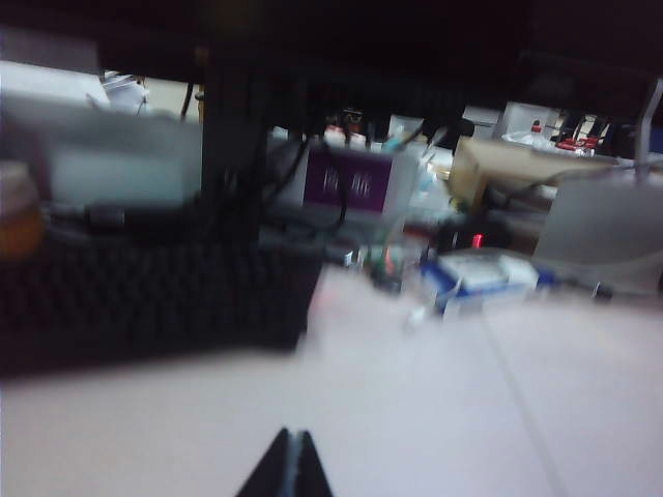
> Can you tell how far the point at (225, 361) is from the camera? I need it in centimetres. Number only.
46.2
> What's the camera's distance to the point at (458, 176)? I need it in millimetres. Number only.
813
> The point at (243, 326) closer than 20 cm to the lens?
no
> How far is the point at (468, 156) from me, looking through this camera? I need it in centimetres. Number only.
79.0
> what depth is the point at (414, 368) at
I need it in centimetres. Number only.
49.4
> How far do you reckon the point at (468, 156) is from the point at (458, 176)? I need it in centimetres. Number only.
3.9
